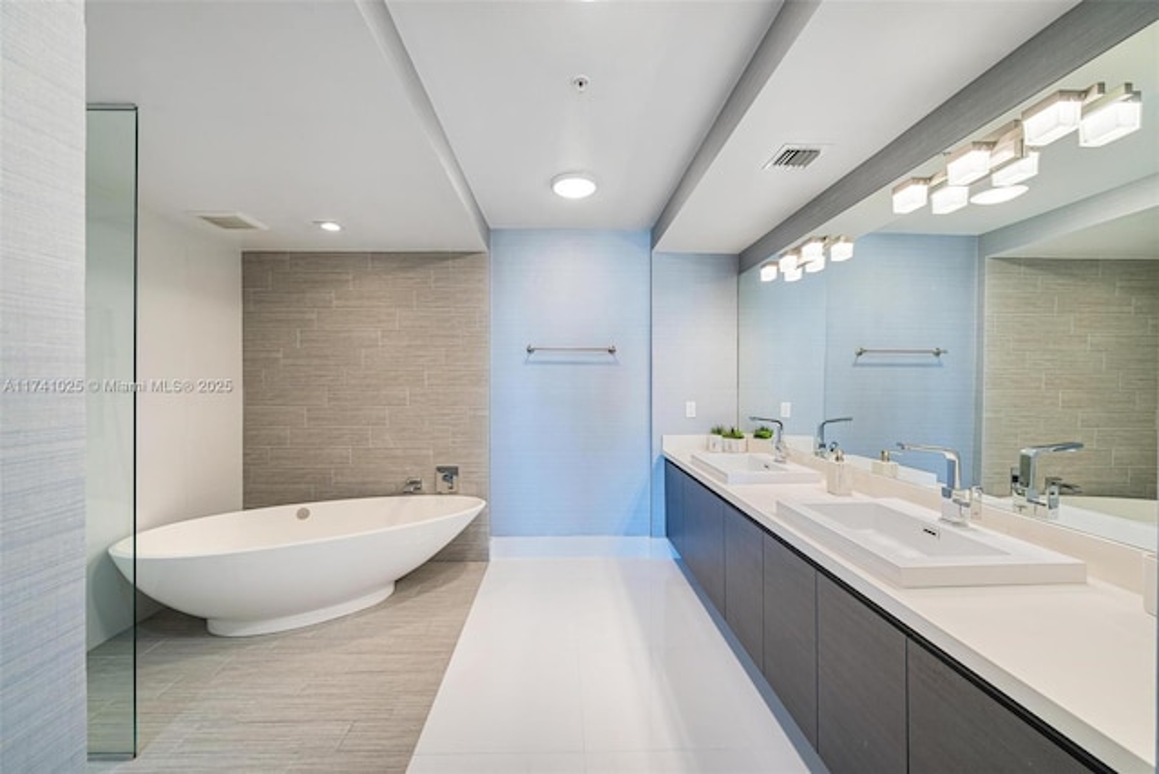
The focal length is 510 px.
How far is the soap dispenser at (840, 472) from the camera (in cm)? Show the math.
Edge pixels: (839, 447), (839, 496)
Real size ≈ 22.7 cm
Apparent size = 496 − 447 = 49 px
Depth = focal length × real size / apparent size = 510 × 22.7 / 49 = 236.3 cm
